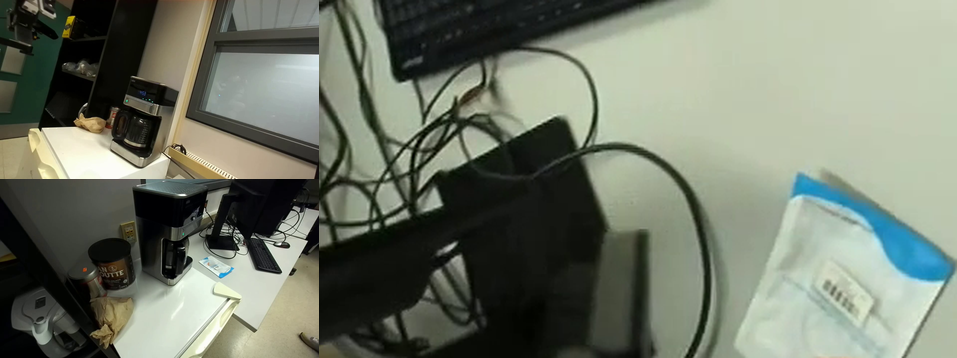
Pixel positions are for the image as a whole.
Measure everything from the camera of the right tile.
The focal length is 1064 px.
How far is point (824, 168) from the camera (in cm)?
79.5
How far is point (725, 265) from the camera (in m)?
0.890
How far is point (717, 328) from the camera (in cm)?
91.3
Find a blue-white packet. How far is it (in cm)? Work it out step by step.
Pixel: (844, 311)
Opposite edges: (764, 268), (910, 348)
Span in the image = √((910 - 764)² + (348 - 268)²) = 166 px
True span ≈ 13.5 cm
Distance from the camera = focal length · true span / span in the image = 1064 · 13.5 / 166 = 86.5 cm
